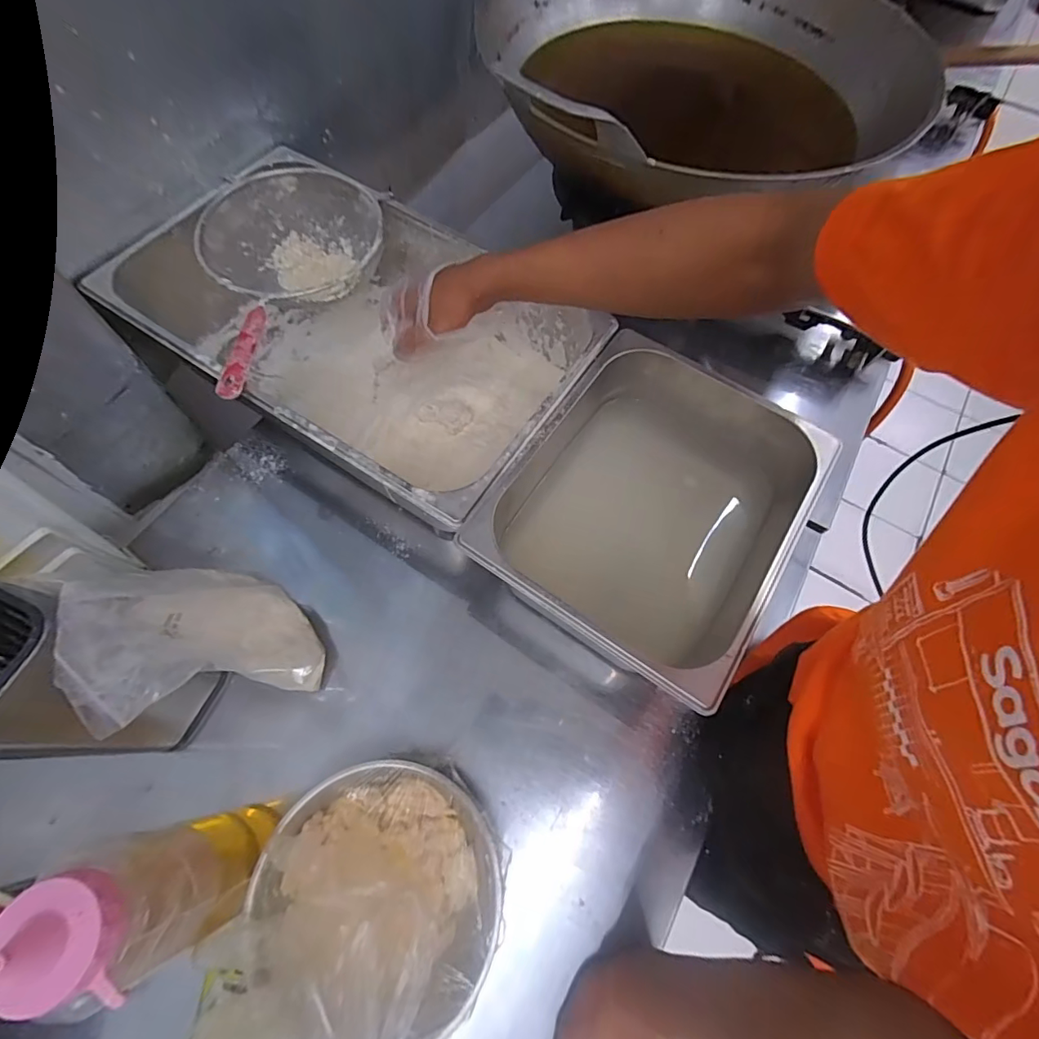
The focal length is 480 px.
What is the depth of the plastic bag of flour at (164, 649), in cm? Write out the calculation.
Endpoints: (54, 686), (312, 625)
Real size ~ 22.9 cm
Size in pixels = sqrt((312 - 54)**2 + (686 - 625)**2) = 265 px
Distance = focal length * real size / size in pixels = 480 * 22.9 / 265 = 41.5 cm
